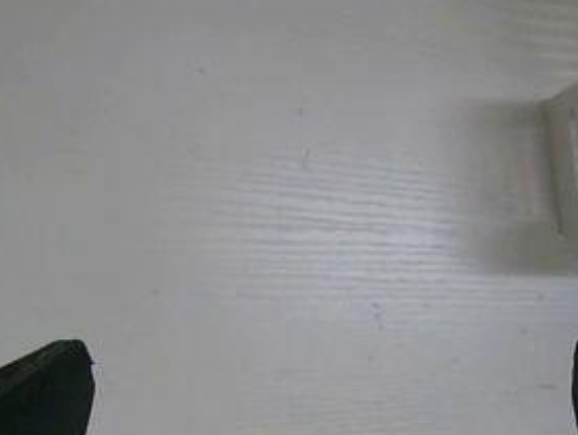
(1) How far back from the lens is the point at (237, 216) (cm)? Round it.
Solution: It's 37 centimetres away.
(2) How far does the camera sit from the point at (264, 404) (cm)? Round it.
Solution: Approximately 35 centimetres.
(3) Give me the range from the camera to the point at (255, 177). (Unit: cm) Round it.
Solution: The point at (255, 177) sits about 37 centimetres away.
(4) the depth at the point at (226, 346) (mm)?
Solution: I'd estimate 355 millimetres.
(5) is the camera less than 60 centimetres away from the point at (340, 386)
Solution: yes
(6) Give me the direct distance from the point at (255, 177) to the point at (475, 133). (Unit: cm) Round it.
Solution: Estimated: 12 centimetres.
